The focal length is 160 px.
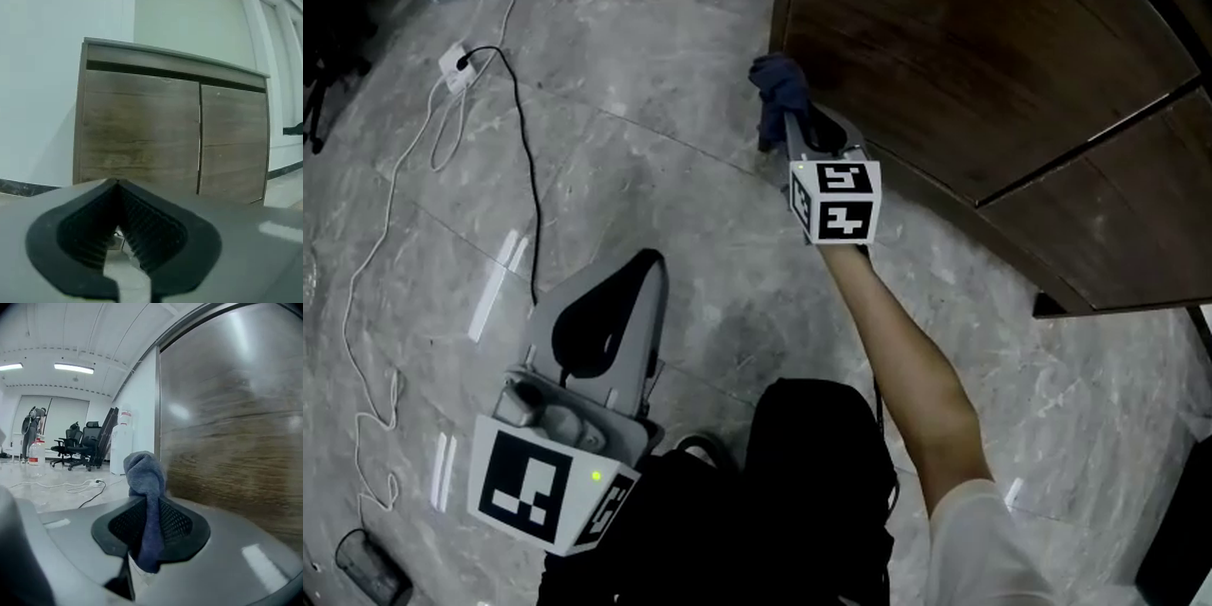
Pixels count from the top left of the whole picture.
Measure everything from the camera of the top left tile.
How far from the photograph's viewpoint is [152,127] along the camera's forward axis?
17.67 inches

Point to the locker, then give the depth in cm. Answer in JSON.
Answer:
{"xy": [171, 120], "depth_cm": 46.9}

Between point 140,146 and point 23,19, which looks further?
point 23,19

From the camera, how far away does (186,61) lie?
1.491 feet

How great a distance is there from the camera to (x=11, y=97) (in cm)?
66.6

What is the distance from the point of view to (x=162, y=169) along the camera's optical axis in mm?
484

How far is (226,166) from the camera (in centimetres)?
57.7

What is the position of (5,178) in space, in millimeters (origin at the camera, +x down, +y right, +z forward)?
(228, -843, 745)

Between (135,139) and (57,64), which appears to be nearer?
(135,139)

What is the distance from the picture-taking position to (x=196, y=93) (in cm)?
49.0

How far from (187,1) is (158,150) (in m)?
1.682

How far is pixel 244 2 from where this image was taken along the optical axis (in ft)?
4.728

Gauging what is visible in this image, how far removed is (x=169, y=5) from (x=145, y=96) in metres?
1.407

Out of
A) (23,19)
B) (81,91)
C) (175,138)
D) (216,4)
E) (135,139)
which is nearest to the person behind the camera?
(81,91)

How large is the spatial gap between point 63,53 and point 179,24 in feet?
3.687

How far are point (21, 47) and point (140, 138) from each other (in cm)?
95.2

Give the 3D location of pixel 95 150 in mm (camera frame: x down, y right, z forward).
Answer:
(3, -140, 400)

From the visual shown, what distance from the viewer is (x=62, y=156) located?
852mm
